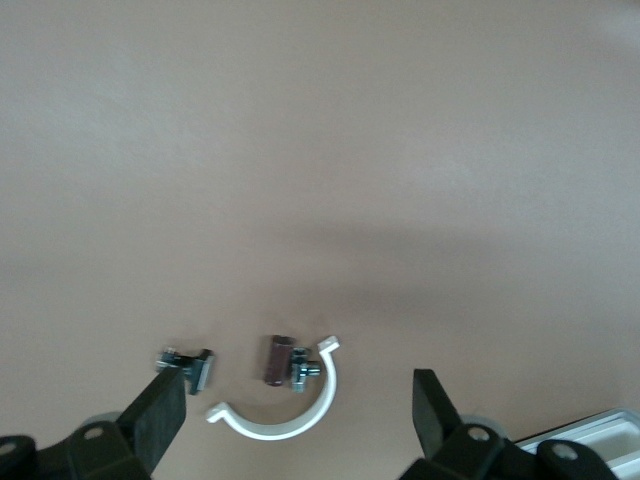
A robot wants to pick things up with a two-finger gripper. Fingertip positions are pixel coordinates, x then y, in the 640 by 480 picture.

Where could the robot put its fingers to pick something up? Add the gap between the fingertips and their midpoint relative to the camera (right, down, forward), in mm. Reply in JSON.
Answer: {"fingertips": [[275, 389], [300, 331]], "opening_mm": 89, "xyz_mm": [-48, 160, 529]}

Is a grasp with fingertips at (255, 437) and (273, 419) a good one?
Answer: Yes

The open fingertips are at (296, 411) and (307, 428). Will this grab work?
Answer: Yes

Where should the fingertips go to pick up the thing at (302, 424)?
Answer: [[282, 413], [302, 435]]

